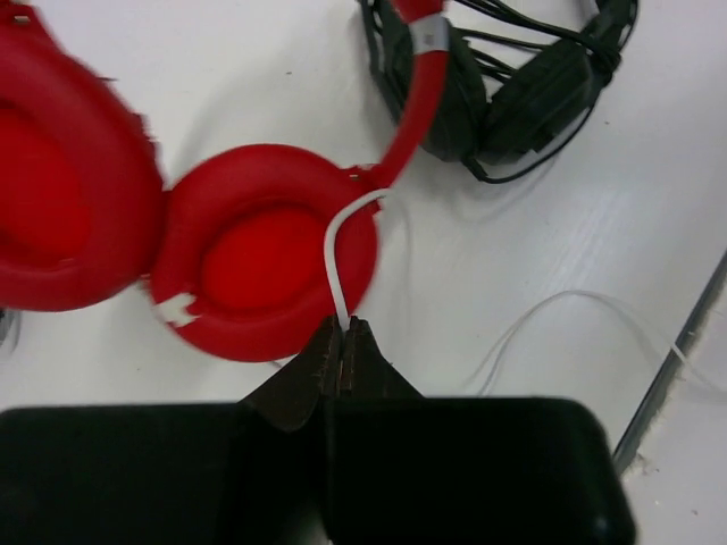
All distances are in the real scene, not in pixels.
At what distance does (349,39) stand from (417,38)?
16.5cm

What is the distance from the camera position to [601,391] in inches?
12.90

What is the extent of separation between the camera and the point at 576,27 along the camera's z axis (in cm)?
32.2

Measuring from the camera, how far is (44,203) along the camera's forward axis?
0.490 feet

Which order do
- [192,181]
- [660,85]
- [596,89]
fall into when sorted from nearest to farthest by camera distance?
[192,181] → [596,89] → [660,85]

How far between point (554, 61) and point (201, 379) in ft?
1.05

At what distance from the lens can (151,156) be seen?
0.15 metres

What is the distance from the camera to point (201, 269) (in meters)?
0.17

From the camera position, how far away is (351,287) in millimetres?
174

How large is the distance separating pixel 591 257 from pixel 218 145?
0.29 meters

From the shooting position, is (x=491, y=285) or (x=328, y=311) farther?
(x=491, y=285)

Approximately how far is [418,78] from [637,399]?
28.6cm

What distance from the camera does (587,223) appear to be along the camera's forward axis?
0.33 m

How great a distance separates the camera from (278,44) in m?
0.33

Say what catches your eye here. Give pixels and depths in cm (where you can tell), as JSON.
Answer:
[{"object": "metal rail", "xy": [676, 353], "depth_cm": 32.5}, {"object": "thin white cable", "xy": [331, 251]}]

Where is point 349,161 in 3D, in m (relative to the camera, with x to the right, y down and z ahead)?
(-0.014, -0.083, 0.330)

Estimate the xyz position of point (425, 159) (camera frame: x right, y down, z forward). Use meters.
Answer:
(0.043, -0.084, 0.329)

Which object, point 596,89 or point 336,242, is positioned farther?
point 596,89
